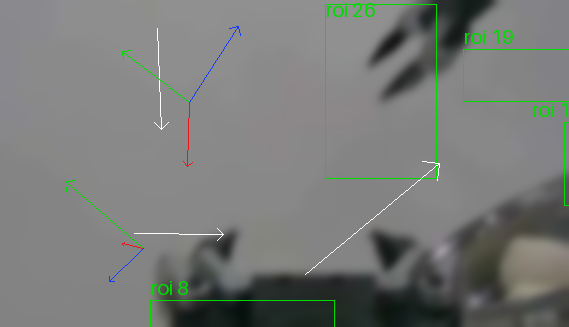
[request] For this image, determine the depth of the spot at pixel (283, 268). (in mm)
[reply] 524
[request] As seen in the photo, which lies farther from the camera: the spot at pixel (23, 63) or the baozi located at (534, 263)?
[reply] spot at pixel (23, 63)
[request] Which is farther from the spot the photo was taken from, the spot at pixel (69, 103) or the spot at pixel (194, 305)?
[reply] spot at pixel (69, 103)
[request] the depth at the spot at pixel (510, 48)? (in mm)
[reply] 652
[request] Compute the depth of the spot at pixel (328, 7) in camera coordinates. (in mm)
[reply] 588
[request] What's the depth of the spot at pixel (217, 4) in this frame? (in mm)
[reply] 564
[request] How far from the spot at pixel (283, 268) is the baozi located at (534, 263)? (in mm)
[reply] 302
